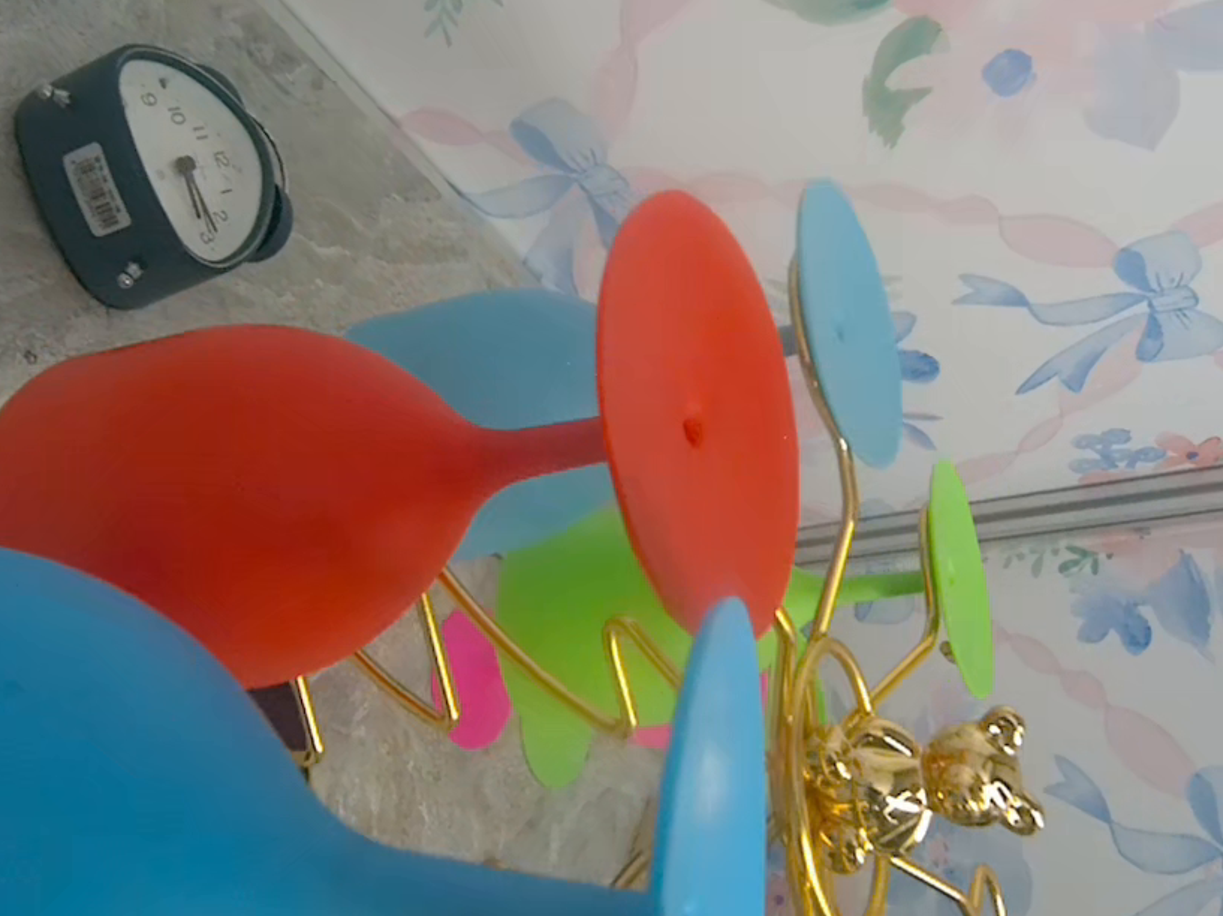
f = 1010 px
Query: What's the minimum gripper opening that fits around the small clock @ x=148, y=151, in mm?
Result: I'd say 91 millimeters.
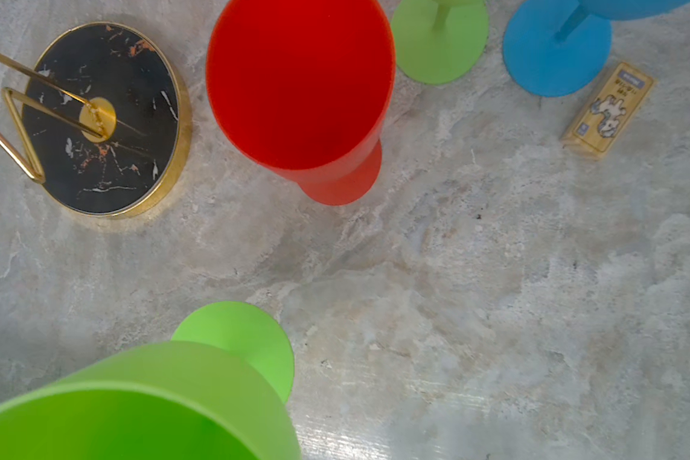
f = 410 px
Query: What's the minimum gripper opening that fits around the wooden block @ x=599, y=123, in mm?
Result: I'd say 30 millimeters.
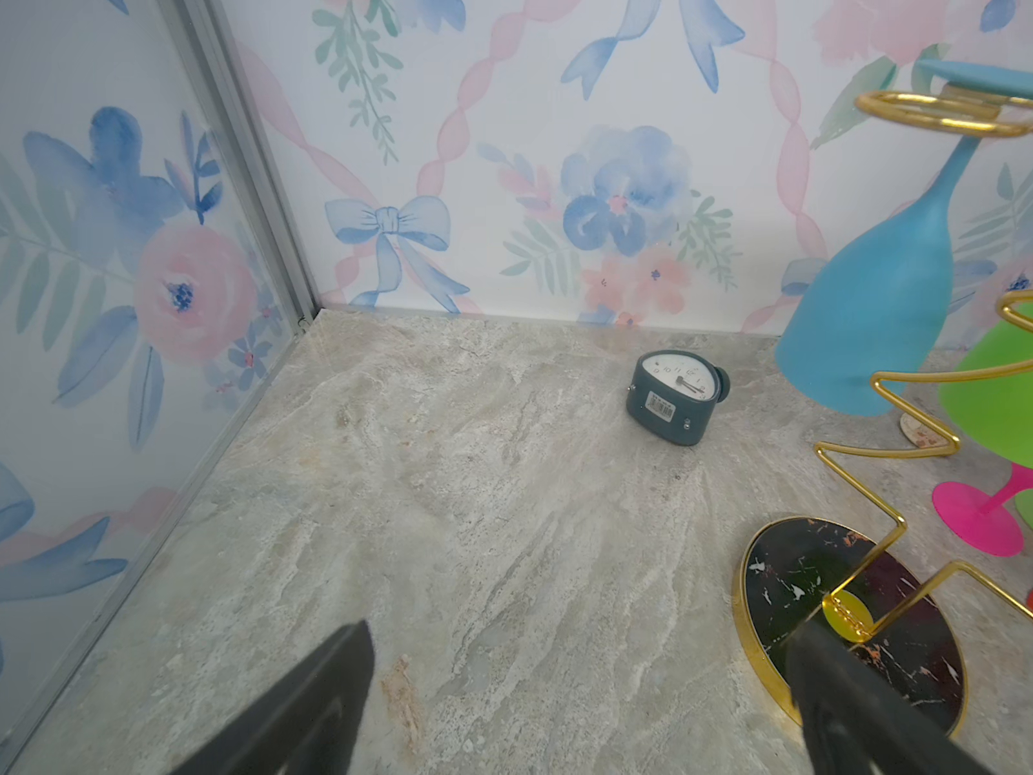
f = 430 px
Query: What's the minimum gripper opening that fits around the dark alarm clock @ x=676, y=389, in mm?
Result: I'd say 83 millimeters.
